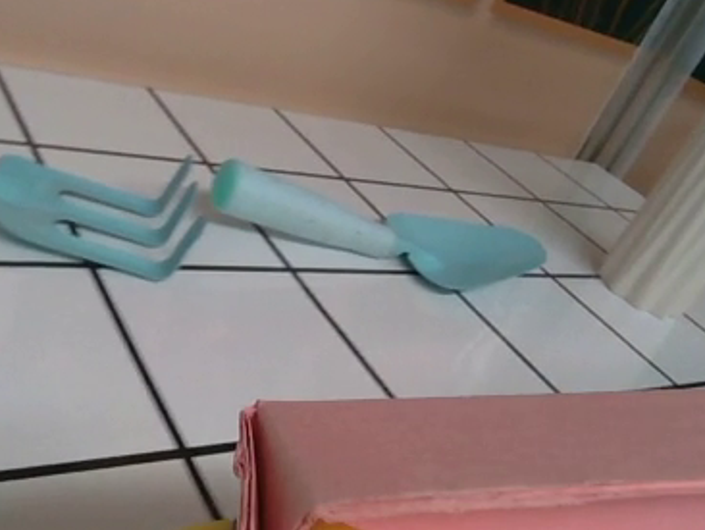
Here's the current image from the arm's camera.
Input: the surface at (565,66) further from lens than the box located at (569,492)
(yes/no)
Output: yes
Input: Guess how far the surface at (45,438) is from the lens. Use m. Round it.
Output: 0.21 m
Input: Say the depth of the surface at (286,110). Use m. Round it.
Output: 0.56 m
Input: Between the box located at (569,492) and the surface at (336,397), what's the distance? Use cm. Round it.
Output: 22 cm
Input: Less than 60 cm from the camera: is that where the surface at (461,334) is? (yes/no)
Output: yes
